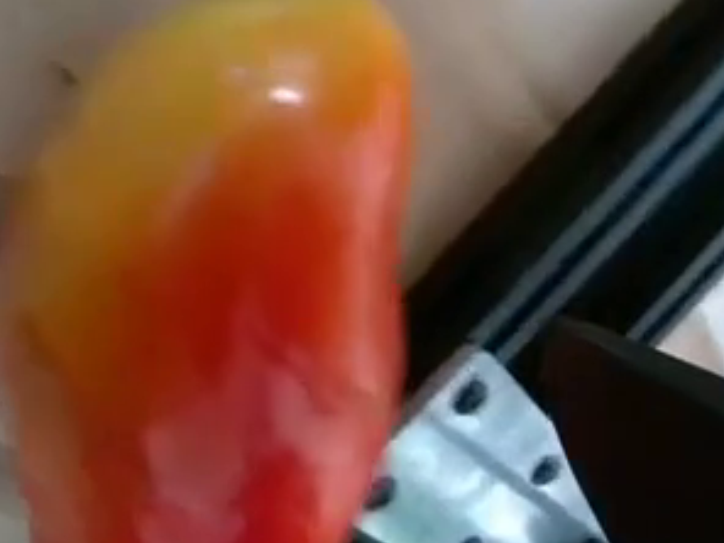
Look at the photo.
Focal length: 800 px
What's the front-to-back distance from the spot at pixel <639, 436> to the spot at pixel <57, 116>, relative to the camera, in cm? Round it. 2cm
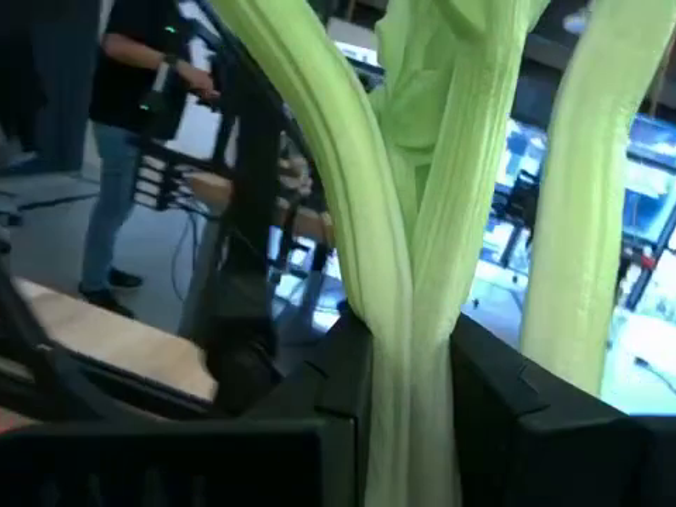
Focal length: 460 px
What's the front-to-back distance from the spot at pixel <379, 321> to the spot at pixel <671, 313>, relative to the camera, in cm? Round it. 338cm
